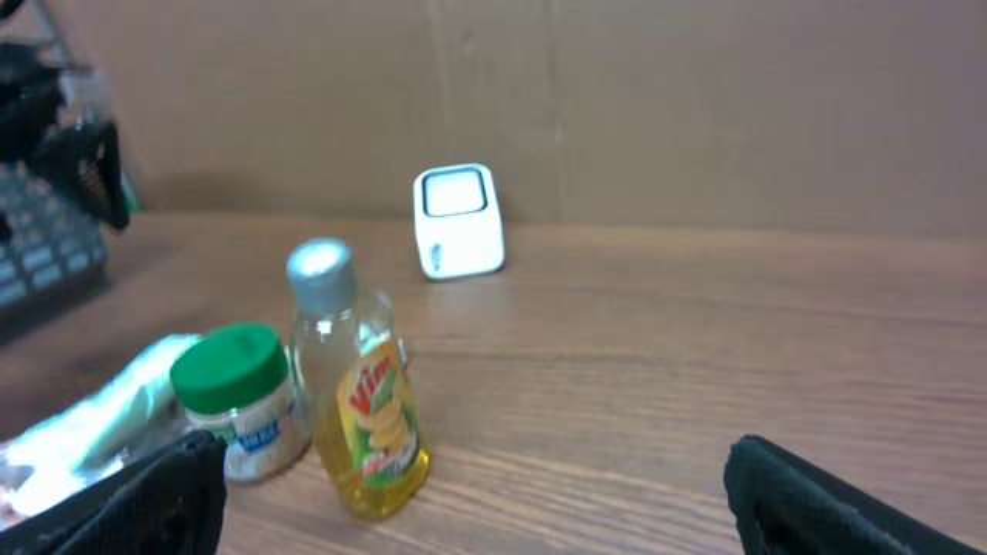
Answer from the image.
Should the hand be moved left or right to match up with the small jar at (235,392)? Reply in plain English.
Left for the small jar at (235,392).

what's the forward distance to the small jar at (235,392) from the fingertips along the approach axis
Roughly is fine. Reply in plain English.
The small jar at (235,392) is 17 cm ahead.

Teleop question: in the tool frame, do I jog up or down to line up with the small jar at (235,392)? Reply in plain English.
Go down.

